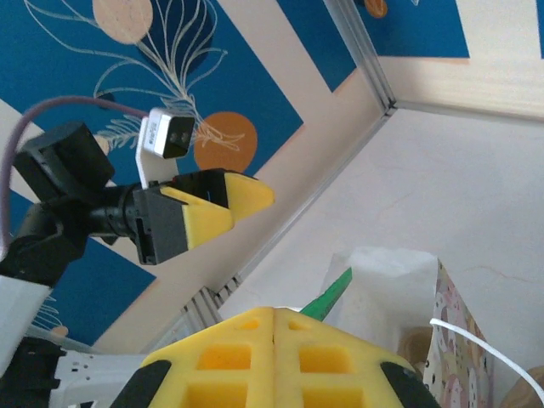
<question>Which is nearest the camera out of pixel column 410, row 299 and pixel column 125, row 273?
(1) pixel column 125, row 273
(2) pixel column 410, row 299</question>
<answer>(2) pixel column 410, row 299</answer>
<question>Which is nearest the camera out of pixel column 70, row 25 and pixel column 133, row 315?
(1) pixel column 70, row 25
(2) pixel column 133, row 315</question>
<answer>(1) pixel column 70, row 25</answer>
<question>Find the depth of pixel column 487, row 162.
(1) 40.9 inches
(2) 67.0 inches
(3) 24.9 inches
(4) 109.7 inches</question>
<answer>(3) 24.9 inches</answer>
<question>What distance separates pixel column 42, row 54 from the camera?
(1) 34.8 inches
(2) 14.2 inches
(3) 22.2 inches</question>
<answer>(3) 22.2 inches</answer>
